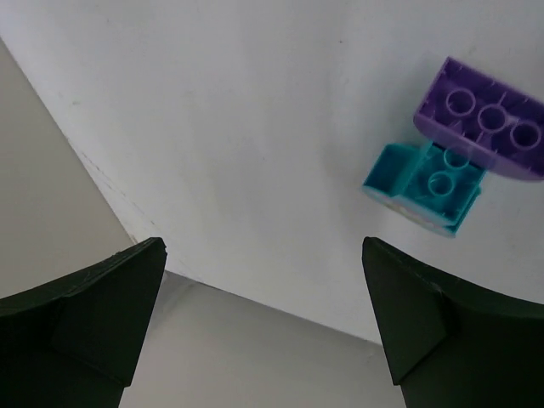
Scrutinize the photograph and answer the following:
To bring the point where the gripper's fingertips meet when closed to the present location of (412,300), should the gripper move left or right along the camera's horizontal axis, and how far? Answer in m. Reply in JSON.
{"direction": "right", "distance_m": 0.047}

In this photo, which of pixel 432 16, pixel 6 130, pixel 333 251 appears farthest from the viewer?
pixel 6 130

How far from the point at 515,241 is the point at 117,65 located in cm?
34.0

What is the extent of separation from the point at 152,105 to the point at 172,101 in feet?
0.09

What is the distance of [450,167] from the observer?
6.67 inches

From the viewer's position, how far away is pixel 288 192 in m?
0.29

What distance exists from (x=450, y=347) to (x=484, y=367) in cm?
1.3

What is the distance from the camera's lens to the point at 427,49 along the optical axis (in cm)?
17.4

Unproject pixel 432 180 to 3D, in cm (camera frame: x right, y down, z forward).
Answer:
(8.1, -1.4, 17.0)

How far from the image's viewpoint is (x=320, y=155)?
251mm

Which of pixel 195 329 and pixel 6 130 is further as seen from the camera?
pixel 195 329

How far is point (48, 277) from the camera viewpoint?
438mm

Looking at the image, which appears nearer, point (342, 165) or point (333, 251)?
point (342, 165)

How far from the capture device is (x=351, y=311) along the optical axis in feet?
1.22

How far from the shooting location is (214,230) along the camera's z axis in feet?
1.29

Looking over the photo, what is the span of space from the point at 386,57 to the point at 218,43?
0.376 ft

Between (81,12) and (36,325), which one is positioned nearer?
(36,325)

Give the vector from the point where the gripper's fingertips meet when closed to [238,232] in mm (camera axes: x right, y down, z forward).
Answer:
(-34, 10, 221)

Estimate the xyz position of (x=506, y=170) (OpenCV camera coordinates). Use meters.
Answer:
(0.109, -0.018, 0.154)

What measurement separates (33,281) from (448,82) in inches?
19.59

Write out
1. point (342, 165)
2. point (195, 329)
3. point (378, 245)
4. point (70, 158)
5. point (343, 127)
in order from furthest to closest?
1. point (195, 329)
2. point (70, 158)
3. point (342, 165)
4. point (343, 127)
5. point (378, 245)

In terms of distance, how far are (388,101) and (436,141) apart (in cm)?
4.9

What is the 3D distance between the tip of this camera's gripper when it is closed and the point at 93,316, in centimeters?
7.4

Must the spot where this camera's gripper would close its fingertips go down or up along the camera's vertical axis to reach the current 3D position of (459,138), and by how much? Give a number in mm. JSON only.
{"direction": "up", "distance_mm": 48}

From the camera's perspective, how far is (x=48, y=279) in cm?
43.8

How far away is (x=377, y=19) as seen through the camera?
0.576 ft

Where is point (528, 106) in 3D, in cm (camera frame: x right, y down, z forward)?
(11.4, -4.6, 14.8)
